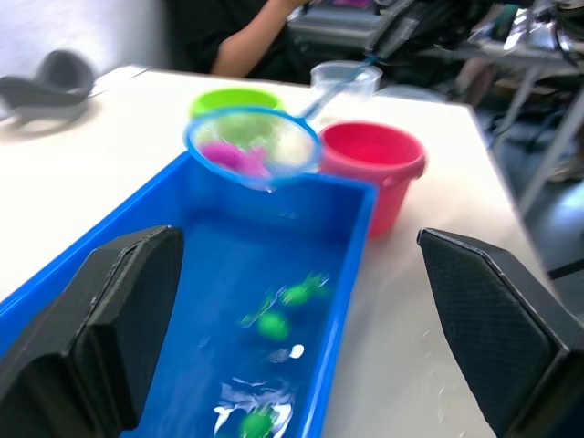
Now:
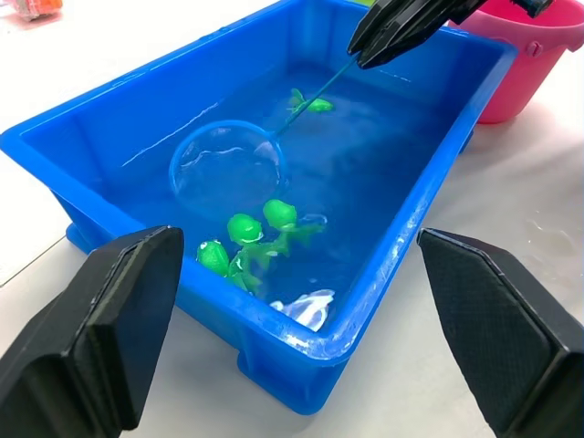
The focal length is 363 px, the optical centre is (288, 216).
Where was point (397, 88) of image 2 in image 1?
[288, 224]
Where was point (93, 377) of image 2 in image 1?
on the gripper
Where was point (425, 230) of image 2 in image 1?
on the gripper
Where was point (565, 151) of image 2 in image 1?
hidden
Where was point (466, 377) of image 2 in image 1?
on the gripper
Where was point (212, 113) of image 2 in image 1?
hidden
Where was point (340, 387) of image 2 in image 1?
out of view
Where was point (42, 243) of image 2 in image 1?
out of view
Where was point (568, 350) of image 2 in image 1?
on the gripper
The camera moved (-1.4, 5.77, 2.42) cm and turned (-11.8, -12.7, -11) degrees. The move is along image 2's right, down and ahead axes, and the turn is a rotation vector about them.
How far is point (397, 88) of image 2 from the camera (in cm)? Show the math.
Same point in image 1: (288, 224)
Lens distortion: small
Corrected for the turn = (288, 224) rotated by (11.8, 12.7, 11) degrees = (376, 156)
Parallax in y = 156 − 88 = 68 px
Pixels from centre = 156 − 216 = -60 px
Depth = (focal length × move down − pixels from centre × move ahead) ÷ parallax = (363 × 5.77 − (-60) × 2.42) ÷ 68 = (2094.51 − (-145.2)) ÷ 68 = 2239.71 ÷ 68 = 32.9 cm
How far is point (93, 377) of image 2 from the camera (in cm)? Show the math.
Same point in image 1: it moves with the camera, so can't triangulate
Estimated depth ≈ 5.6 cm
